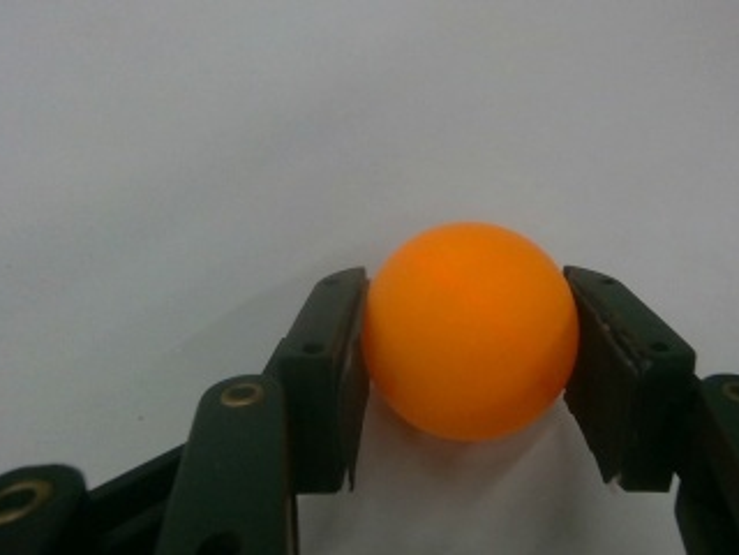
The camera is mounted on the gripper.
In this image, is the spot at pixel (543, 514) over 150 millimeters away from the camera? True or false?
false

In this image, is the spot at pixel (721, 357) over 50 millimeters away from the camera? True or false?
true

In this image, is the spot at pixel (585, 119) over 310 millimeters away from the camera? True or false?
false

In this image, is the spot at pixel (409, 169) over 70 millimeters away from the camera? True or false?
true

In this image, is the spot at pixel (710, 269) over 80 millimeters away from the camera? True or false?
true

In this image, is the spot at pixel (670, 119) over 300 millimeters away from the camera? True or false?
false

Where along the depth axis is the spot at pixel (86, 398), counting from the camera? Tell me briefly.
Estimated at 110 millimeters.

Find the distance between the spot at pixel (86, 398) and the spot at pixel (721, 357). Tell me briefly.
roughly 146 millimeters

